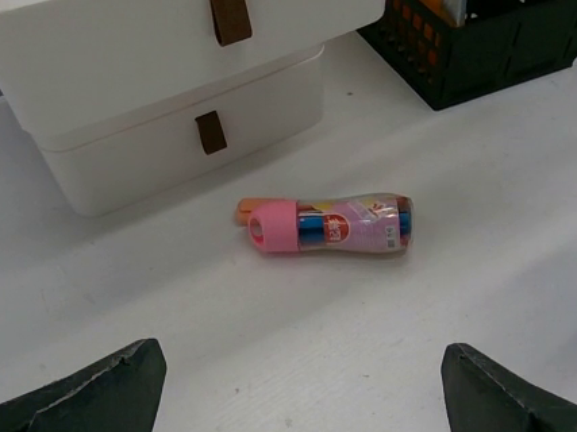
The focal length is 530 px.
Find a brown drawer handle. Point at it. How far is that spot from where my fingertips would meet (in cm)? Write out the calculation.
Where the fingertips would meet: pixel (300, 353), depth ~ 14.9 cm
Brown drawer handle: pixel (231, 22), depth ~ 31.4 cm
Forward = object depth - fingertip depth = 31.4 - 14.9 = 16.5 cm
Right of the fingertips ~ -4.7 cm
Down from the fingertips ~ -17.9 cm
Straight-line distance = sqrt(forward**2 + right**2 + down**2) = sqrt(16.5**2 + (-4.7)**2 + (-17.9)**2) = 24.8 cm
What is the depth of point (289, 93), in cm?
49.3
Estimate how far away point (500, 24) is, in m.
0.51
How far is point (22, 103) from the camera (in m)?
0.30
